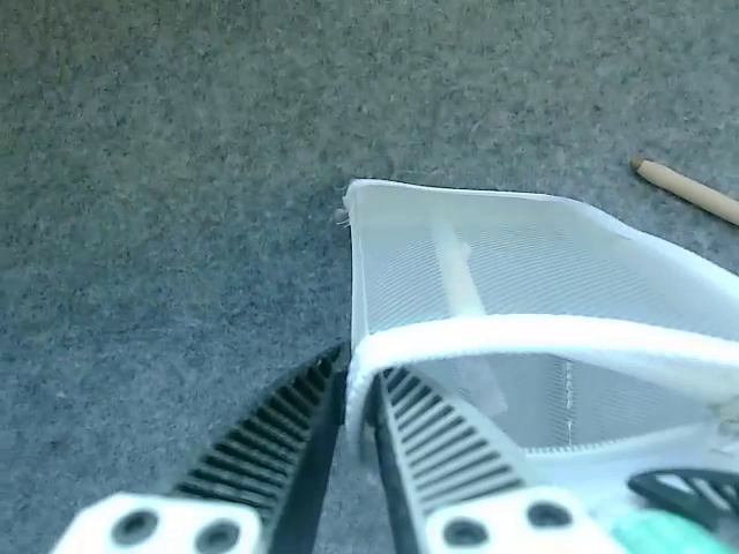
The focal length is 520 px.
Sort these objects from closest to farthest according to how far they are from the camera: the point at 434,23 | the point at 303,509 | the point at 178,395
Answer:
the point at 303,509
the point at 178,395
the point at 434,23

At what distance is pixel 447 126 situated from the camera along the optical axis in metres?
0.327

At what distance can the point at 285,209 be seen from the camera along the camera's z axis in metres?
0.321

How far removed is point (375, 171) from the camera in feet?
1.060

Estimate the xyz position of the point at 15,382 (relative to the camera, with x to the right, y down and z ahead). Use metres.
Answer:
(-0.208, 0.060, 0.305)

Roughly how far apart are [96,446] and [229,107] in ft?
0.716

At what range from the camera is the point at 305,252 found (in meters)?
0.315

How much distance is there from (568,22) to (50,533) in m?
0.436

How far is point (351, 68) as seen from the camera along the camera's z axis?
0.338 metres

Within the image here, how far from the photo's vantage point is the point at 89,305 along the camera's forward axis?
31.4 cm

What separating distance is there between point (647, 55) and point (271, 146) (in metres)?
0.246

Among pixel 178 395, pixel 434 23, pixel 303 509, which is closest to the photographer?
pixel 303 509

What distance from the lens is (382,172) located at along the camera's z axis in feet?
1.058

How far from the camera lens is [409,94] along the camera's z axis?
33.2cm

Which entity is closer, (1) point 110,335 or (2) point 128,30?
(1) point 110,335

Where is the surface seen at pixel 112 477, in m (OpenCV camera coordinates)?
(-0.144, 0.110, 0.292)

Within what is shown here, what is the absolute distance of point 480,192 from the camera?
1.034 feet

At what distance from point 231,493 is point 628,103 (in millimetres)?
337

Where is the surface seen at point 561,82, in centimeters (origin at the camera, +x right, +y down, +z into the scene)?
(12.0, -12.4, 33.0)

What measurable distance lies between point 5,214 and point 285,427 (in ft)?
1.053

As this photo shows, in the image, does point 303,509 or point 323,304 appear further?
point 323,304

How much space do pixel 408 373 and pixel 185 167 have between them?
0.872 ft

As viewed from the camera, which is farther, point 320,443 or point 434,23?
point 434,23
